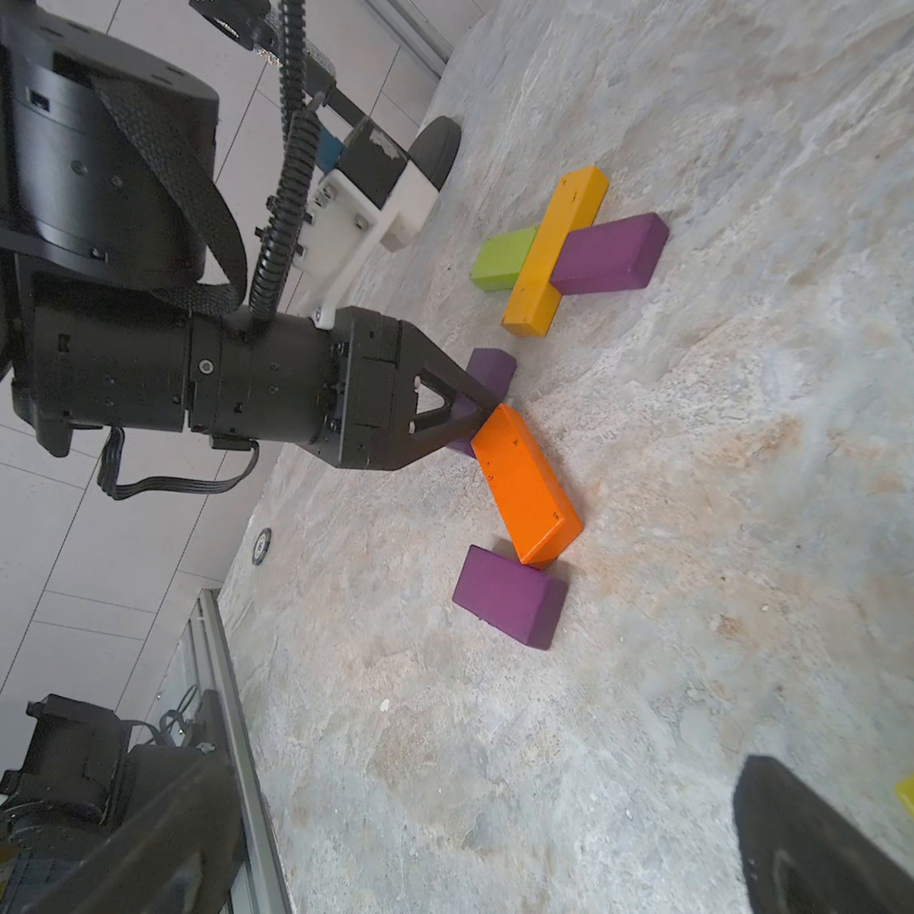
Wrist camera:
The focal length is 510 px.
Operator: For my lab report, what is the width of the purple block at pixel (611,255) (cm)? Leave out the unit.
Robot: 3.3
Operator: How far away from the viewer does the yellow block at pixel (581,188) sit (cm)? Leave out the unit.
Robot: 29.4
